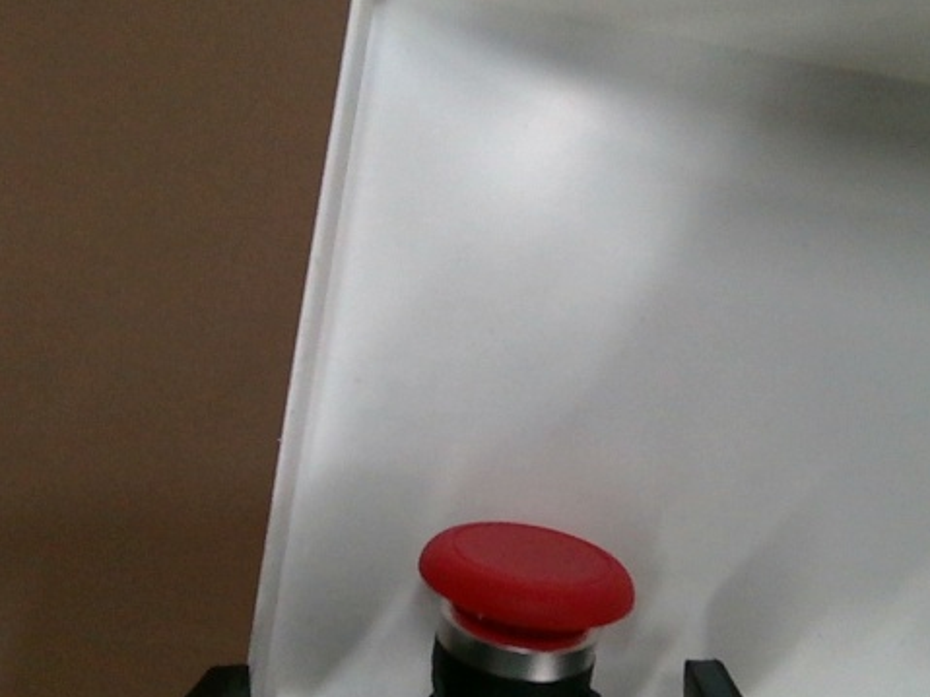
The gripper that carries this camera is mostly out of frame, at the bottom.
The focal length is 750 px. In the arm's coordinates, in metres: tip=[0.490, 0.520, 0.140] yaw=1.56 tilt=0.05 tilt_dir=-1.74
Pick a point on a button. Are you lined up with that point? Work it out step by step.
Button: pixel (517, 664)
Where the gripper would land: (488, 583)
Offset right in the picture ~ 0.008 m
Offset up in the picture ~ -0.024 m
Picture right, in the arm's axes = (cos(yaw), sin(yaw)) = (cos(1.56), sin(1.56)) = (0.011, 1.000)
Picture up, in the arm's axes = (-sin(yaw), cos(yaw)) = (-1.000, 0.011)
Move = offset right * picture right + offset up * picture up = 0.008 * (0.011, 1.000) + (-0.024) * (-1.000, 0.011) = (0.024, 0.008) m
Target = tip + move = (0.490, 0.520) + (0.024, 0.008) = (0.514, 0.528) m
Distance to move = sqrt(0.024**2 + 0.008**2) = 0.025 m
Lined up (within 0.02 m)? 0.025 >= 0.02, so no
